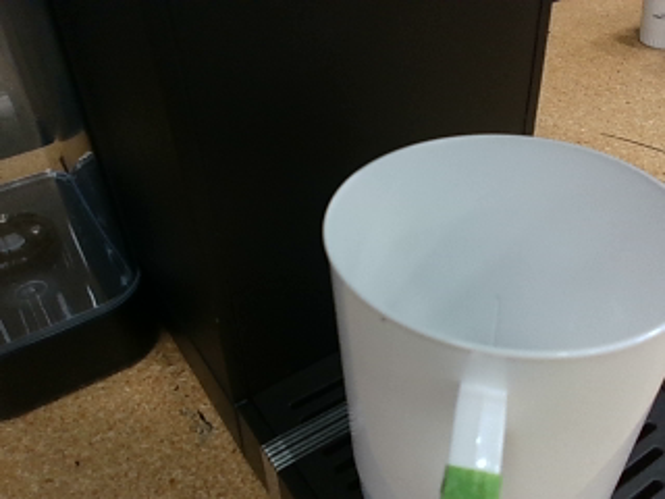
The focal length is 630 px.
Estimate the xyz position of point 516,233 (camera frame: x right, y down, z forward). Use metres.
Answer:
(0.042, -0.004, 0.156)

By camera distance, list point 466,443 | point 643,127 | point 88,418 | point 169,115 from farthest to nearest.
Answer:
1. point 643,127
2. point 88,418
3. point 169,115
4. point 466,443

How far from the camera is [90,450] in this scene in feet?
0.735

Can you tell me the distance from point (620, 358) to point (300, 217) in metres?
0.096

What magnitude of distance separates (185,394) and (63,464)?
46 millimetres

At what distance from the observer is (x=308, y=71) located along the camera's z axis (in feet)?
0.501

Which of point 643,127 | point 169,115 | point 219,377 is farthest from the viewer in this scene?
point 643,127

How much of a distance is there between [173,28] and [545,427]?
0.105 m

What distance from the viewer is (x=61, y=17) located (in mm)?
185

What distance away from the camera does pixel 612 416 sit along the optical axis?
110mm

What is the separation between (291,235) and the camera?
177mm

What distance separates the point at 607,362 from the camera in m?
0.100

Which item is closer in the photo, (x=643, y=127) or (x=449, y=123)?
(x=449, y=123)

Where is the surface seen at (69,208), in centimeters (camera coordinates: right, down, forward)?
(-9.4, -1.4, 22.1)

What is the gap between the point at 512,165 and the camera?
151 millimetres

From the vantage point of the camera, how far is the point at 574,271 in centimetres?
15.2

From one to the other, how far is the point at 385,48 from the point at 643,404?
10.1 centimetres

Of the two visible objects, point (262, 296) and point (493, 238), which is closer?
point (493, 238)

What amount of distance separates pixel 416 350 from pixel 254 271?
0.264 feet

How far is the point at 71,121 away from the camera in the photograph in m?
0.210

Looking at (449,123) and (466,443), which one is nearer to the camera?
(466,443)

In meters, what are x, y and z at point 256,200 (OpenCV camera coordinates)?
(-0.022, -0.013, 0.164)

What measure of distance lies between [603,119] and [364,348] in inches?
13.02
